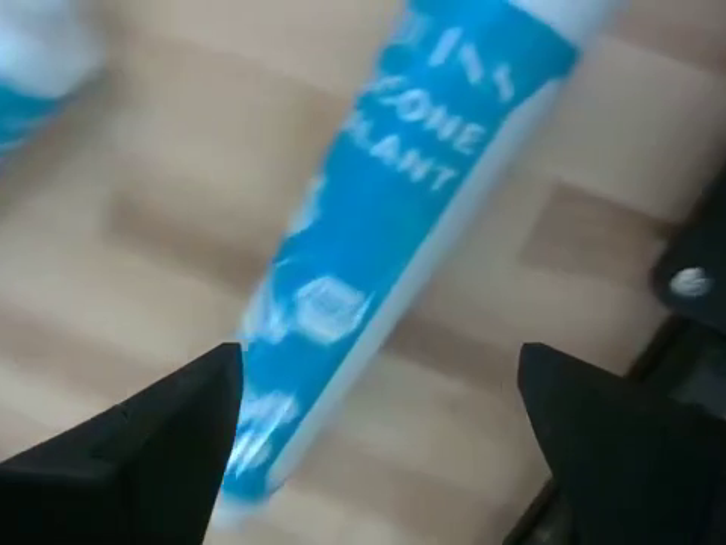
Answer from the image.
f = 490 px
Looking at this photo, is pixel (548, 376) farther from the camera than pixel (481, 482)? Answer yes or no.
no
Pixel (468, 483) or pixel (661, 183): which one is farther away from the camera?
pixel (468, 483)
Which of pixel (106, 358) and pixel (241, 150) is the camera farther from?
pixel (106, 358)
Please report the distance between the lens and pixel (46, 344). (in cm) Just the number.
22.9
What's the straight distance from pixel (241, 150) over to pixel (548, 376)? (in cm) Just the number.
13.3
